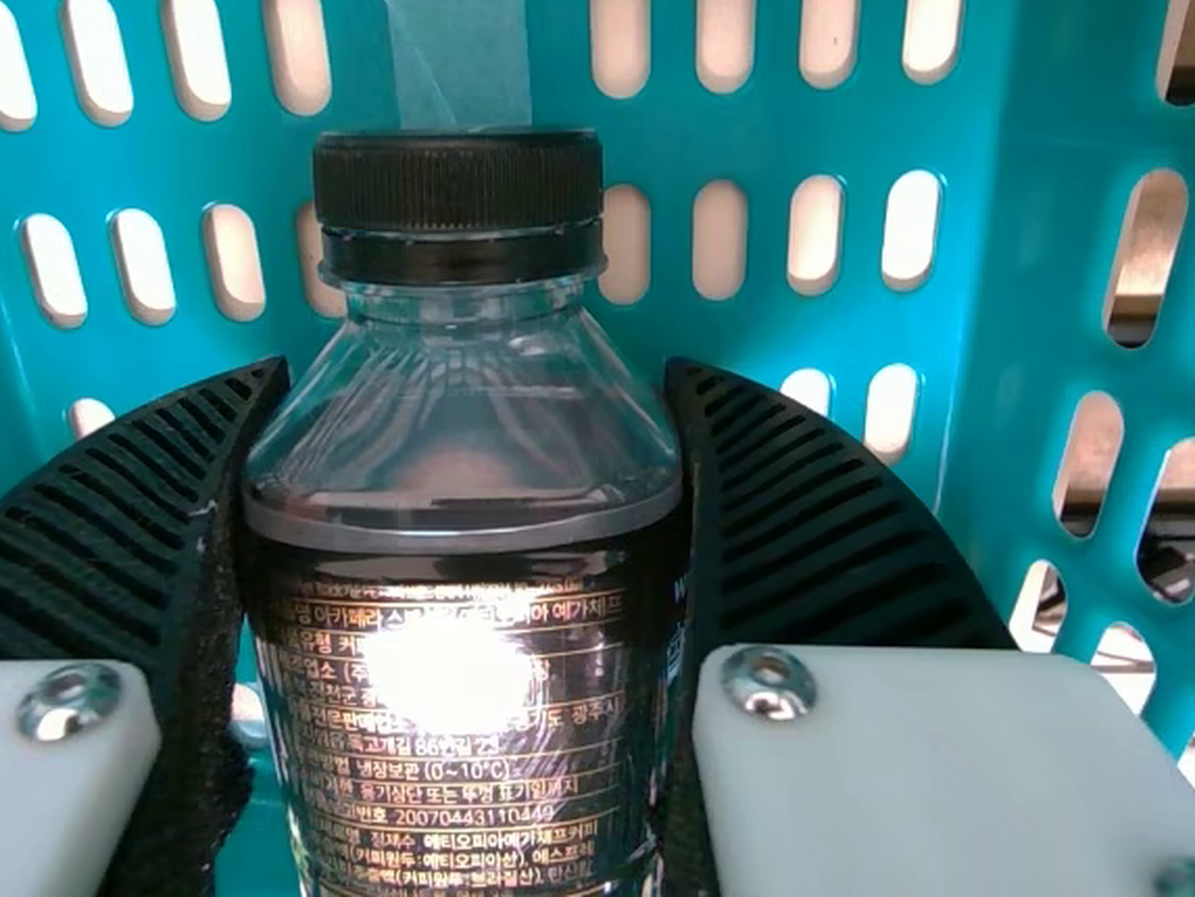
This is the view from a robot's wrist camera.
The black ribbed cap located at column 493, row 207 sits 9.9 cm from the camera.
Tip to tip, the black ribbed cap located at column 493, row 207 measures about 3.7 cm.
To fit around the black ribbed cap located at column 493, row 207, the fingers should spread 1.8 cm.
